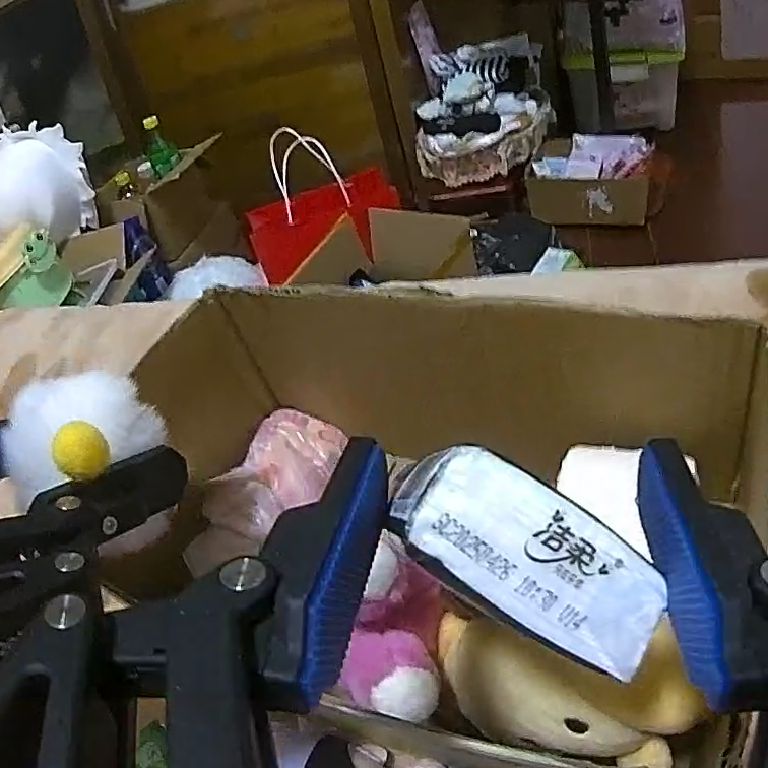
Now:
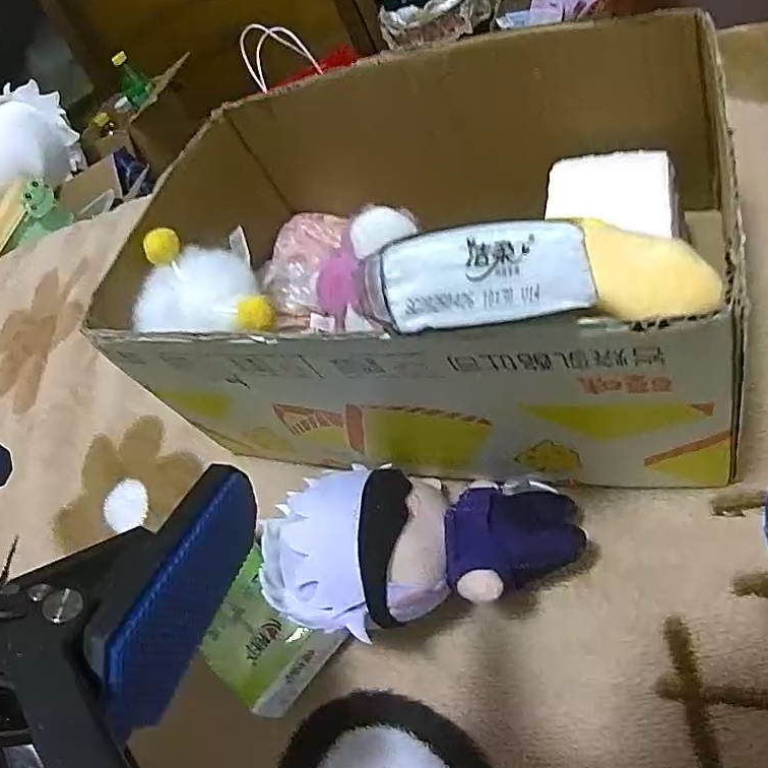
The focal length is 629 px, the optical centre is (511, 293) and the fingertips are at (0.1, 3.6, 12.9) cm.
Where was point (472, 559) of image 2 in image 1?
out of view
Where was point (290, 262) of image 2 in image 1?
[262, 477]
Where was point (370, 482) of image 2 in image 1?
[313, 757]
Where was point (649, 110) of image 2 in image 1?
[687, 410]
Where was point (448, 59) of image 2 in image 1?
[468, 312]
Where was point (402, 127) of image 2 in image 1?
[408, 364]
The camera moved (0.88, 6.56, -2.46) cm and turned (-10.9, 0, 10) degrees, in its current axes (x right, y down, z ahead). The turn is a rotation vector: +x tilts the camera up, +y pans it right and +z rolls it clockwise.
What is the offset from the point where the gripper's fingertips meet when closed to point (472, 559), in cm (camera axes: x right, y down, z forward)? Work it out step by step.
In image 1: out of view, so can't triangulate
Estimated depth ≈ 18.8 cm
Right of the camera ≈ -1.3 cm
Down from the camera ≈ 8.5 cm
Offset = (right, down, depth) − fingertips = (-1.3, 8.5, 18.8) − (0.1, 3.6, 12.9) = (-1.4, 4.9, 5.9) cm
Between the fingers? no
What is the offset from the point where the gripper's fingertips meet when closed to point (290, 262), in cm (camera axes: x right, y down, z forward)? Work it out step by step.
In image 1: (262, 477)
Lens distortion: too large to triangulate
Estimated depth ≈ 29.5 cm
Right of the camera ≈ -10.9 cm
Down from the camera ≈ -1.5 cm
Offset = (right, down, depth) − fingertips = (-10.9, -1.5, 29.5) − (0.1, 3.6, 12.9) = (-11.0, -5.1, 16.6) cm
Between the fingers? no
